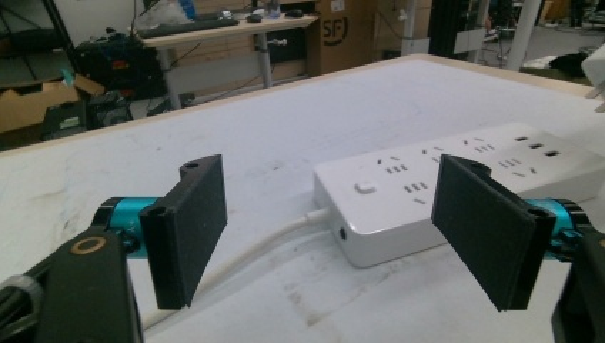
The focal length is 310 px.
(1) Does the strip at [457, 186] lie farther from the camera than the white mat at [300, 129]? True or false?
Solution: False
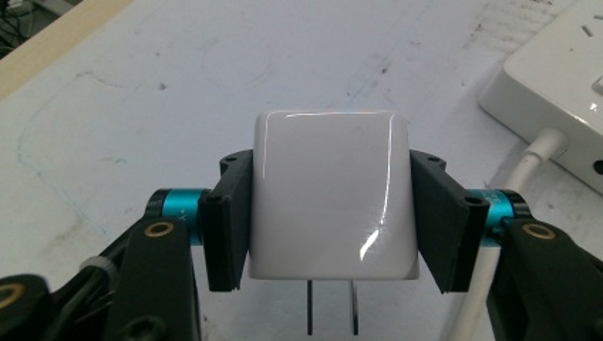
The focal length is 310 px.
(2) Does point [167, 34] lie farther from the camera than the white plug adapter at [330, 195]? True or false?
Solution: True
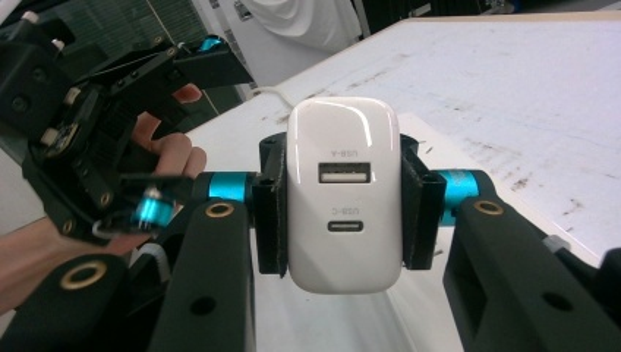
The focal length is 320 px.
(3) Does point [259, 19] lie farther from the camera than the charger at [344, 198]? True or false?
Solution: True
